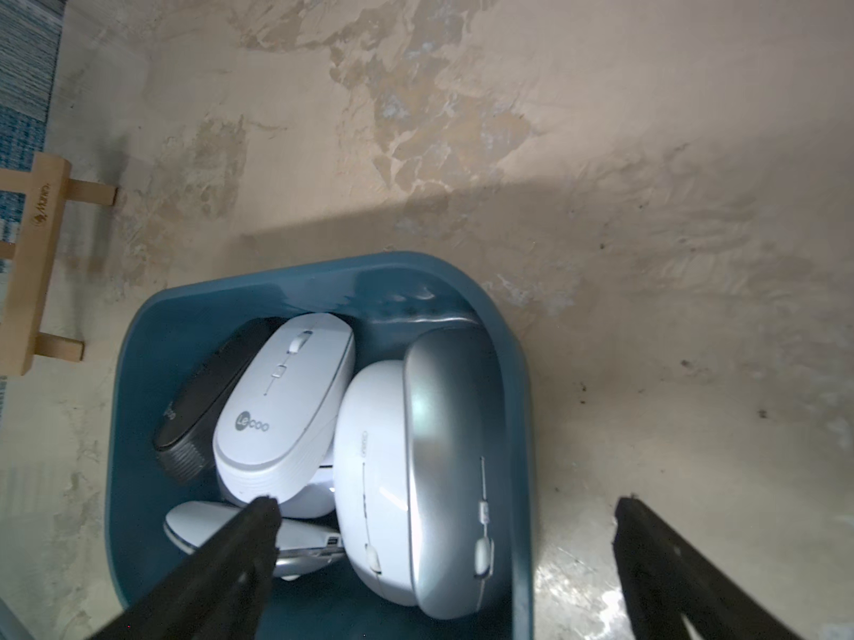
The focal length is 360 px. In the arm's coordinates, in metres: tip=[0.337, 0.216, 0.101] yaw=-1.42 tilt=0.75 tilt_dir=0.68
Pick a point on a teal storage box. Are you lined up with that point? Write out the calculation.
Teal storage box: at (393, 308)
Where the gripper would land if it went straight down: (525, 460)
Offset right in the image ≈ -0.065 m
Offset up in the image ≈ 0.072 m
Image right, in the arm's axes = (cos(yaw), sin(yaw)) = (cos(-1.42), sin(-1.42)) = (0.150, -0.989)
Image up, in the arm's axes = (-sin(yaw), cos(yaw)) = (0.989, 0.150)
Move = offset right × image right + offset up × image up = -0.065 × (0.150, -0.989) + 0.072 × (0.989, 0.150) = (0.061, 0.075) m
Goal = tip + move = (0.337, 0.216) + (0.061, 0.075) = (0.398, 0.291) m
Distance to move = √(0.061² + 0.075²) = 0.097 m
Lined up (within 0.02 m)? 0.097 ≥ 0.02, so no
